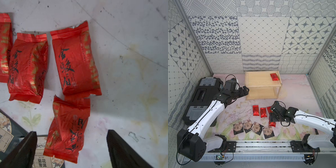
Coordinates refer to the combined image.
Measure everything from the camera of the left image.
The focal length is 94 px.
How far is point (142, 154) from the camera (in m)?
0.15
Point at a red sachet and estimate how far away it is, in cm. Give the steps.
Position in the image: (68, 123)
Edges: (62, 159), (72, 102)
Apparent size = √((72 - 62)² + (159 - 102)²) = 58 px
Real size ≈ 8.5 cm
Depth = focal length × real size / apparent size = 94 × 8.5 / 58 = 13.8 cm
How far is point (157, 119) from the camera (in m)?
0.14
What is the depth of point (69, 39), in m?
0.13
